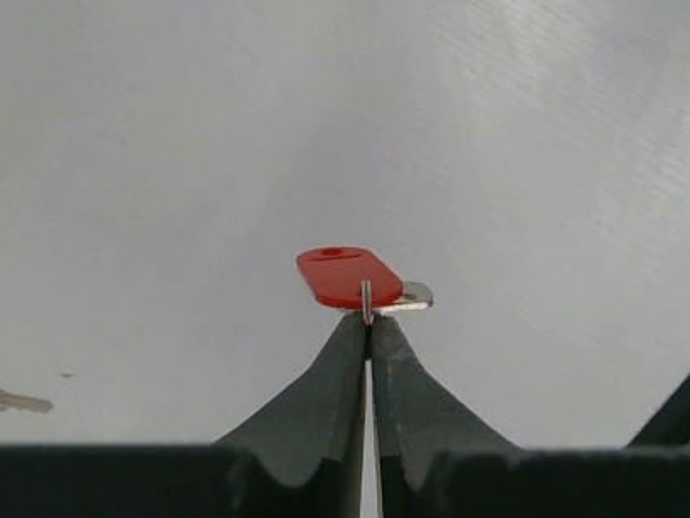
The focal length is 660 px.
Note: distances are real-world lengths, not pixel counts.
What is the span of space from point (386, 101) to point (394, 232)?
64 millimetres

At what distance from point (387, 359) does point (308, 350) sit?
0.787 feet

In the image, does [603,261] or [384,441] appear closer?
[384,441]

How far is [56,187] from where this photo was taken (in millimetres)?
343

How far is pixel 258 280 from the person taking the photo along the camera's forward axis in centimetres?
34.3

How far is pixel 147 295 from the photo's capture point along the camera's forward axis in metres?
0.352

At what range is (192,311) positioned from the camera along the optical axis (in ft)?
1.153

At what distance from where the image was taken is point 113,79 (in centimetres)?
32.5

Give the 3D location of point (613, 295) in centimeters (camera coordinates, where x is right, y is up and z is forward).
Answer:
(13.4, -1.8, 32.3)

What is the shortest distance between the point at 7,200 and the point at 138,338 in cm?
9.8

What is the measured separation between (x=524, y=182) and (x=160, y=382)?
0.719 ft

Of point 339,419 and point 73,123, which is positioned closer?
point 339,419

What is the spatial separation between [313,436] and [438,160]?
25.0 centimetres

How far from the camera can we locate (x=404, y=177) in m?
0.321

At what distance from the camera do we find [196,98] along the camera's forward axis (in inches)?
12.72

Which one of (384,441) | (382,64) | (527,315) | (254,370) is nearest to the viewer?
(384,441)

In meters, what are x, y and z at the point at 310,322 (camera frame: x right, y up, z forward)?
(-0.018, -0.033, 0.345)

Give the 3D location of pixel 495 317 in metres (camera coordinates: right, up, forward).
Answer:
(0.077, -0.029, 0.333)

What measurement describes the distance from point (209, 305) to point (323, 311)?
60 mm

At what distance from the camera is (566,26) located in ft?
0.967

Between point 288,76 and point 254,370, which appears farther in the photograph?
point 254,370

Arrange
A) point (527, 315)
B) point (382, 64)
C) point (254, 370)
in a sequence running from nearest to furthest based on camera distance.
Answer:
point (382, 64) → point (527, 315) → point (254, 370)

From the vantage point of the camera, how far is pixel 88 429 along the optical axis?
0.377 m
